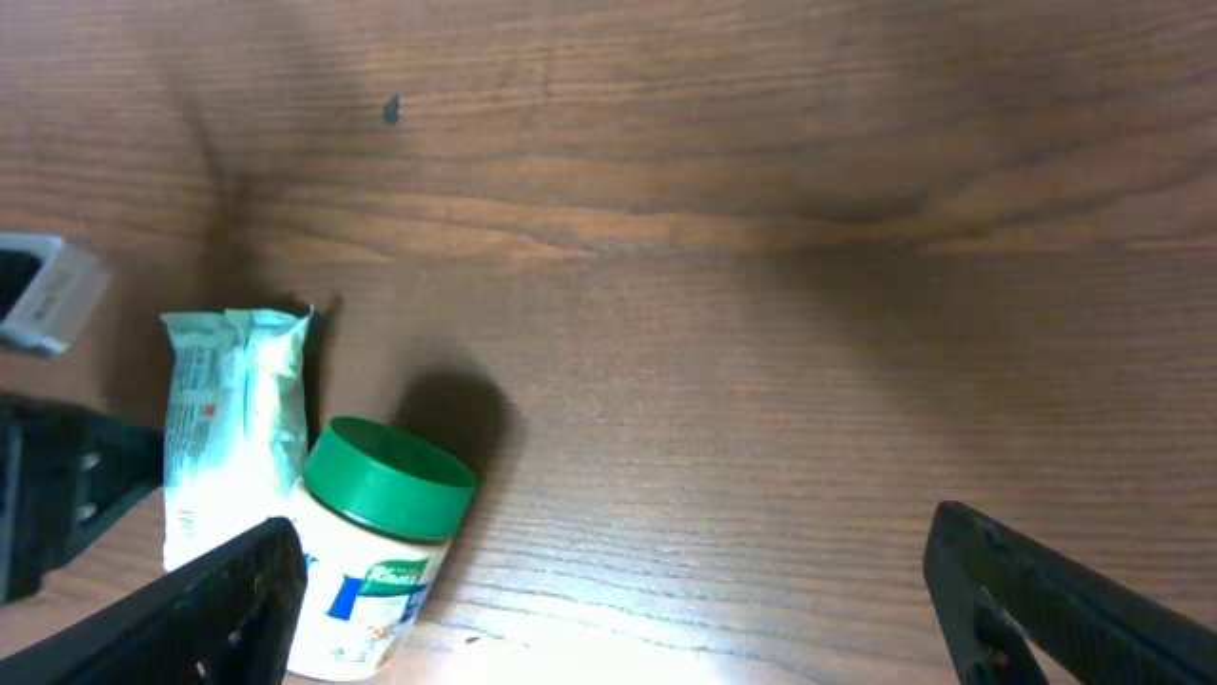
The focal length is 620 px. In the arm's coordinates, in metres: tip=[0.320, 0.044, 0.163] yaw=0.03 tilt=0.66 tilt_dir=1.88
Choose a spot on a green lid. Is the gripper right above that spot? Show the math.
Green lid: at (394, 484)
Going straight down, the gripper lands at: (691, 503)
Gap right in the picture ≈ -0.104 m
Gap up in the picture ≈ 0.009 m
Picture right, in the arm's axes = (cos(yaw), sin(yaw)) = (cos(0.03), sin(0.03)) = (1.000, 0.030)
Picture up, in the arm's axes = (-sin(yaw), cos(yaw)) = (-0.030, 1.000)
Move = gap right × picture right + gap up × picture up = -0.104 × (1.000, 0.030) + 0.009 × (-0.030, 1.000) = (-0.104, 0.006) m
Target = tip + move = (0.320, 0.044) + (-0.104, 0.006) = (0.216, 0.050) m
Distance to move = √((-0.104)² + 0.006²) = 0.104 m
Lined up (within 0.02 m)? 0.104 ≥ 0.02, so no
